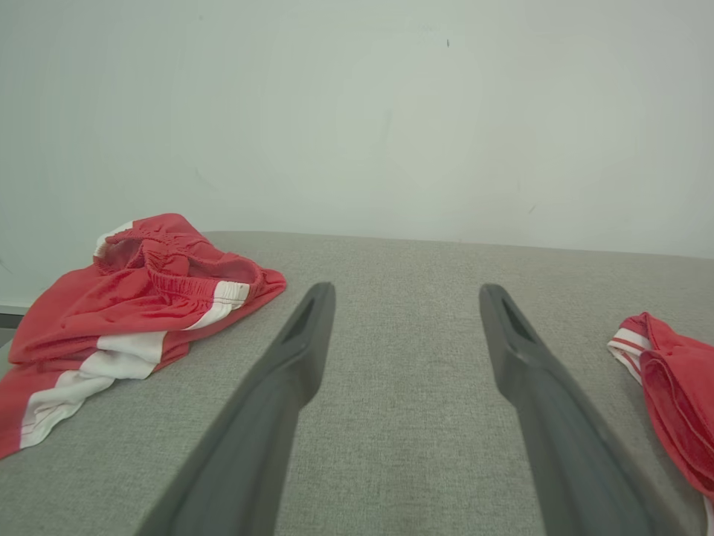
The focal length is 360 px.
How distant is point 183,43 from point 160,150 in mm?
170

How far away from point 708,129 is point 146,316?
82.0 centimetres

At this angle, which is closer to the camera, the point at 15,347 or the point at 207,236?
the point at 15,347

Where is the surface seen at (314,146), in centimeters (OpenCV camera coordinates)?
(-6.9, -20.0, 60.8)

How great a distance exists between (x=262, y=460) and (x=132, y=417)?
222 millimetres

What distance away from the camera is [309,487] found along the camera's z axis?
0.192 m

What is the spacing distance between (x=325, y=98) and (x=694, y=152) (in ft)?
2.041

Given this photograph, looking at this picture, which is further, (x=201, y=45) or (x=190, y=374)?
(x=201, y=45)

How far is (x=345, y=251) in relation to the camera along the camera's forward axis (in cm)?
42.7

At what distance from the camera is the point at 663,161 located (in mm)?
555

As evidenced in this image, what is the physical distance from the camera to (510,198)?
61.0 centimetres

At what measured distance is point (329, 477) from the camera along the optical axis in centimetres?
19.5

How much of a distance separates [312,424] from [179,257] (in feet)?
0.651

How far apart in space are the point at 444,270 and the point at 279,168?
0.375 m

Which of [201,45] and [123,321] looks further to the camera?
[201,45]

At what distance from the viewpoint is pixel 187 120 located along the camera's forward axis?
61.2 cm

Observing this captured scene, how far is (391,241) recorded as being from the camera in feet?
1.510

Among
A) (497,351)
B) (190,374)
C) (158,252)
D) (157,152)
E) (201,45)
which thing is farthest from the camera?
(157,152)

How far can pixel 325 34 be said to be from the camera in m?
0.541

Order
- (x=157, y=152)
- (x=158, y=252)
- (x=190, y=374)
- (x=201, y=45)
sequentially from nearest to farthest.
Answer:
1. (x=190, y=374)
2. (x=158, y=252)
3. (x=201, y=45)
4. (x=157, y=152)

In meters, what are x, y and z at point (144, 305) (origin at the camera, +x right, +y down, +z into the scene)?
(-0.168, 0.030, 0.299)

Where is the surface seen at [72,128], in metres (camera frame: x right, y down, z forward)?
(-0.474, -0.233, 0.636)

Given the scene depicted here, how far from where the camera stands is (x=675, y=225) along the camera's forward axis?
0.596 m
